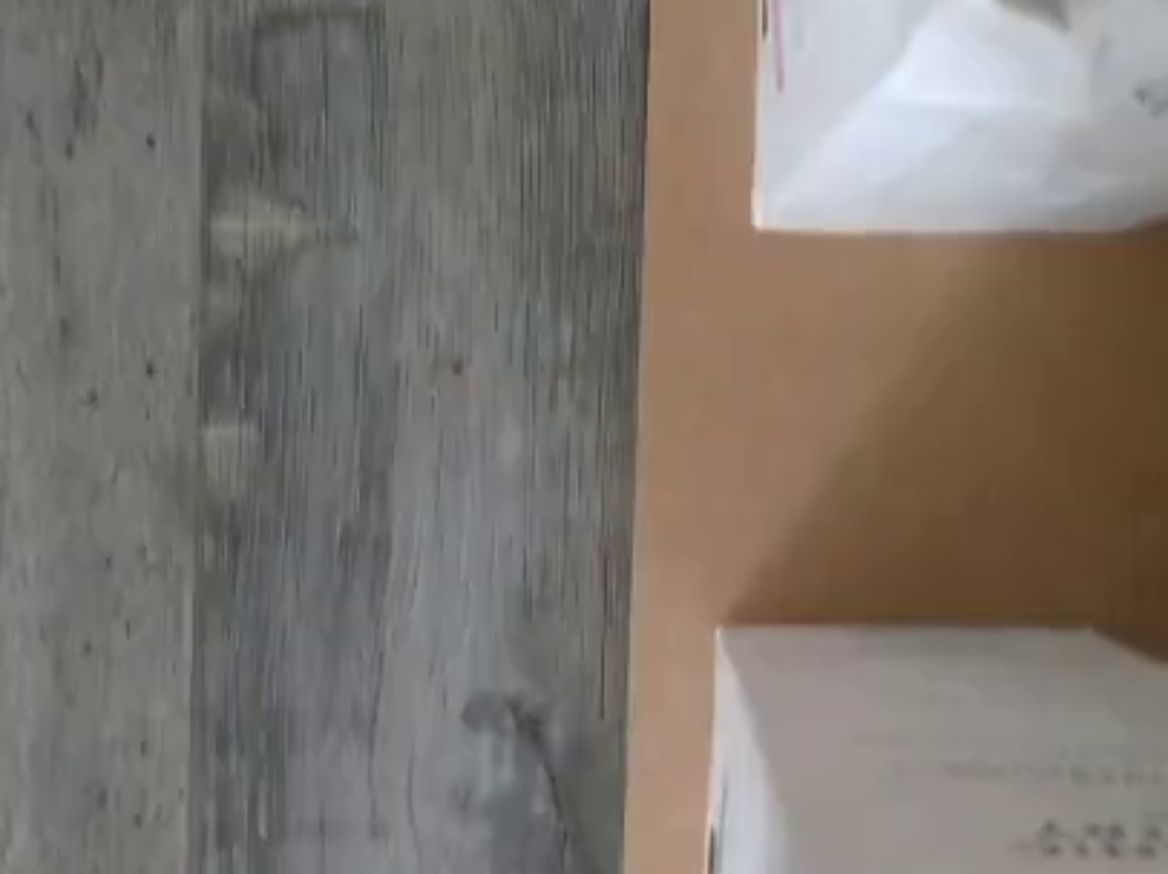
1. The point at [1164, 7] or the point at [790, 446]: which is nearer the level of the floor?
the point at [790, 446]
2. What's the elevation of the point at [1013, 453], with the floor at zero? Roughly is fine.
about 0.07 m
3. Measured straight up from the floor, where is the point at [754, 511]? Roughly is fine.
about 0.07 m
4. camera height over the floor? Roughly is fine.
about 0.37 m
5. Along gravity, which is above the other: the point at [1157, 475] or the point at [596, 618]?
the point at [1157, 475]
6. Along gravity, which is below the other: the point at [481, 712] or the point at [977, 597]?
the point at [481, 712]
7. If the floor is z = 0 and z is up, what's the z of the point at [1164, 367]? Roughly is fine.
about 0.08 m
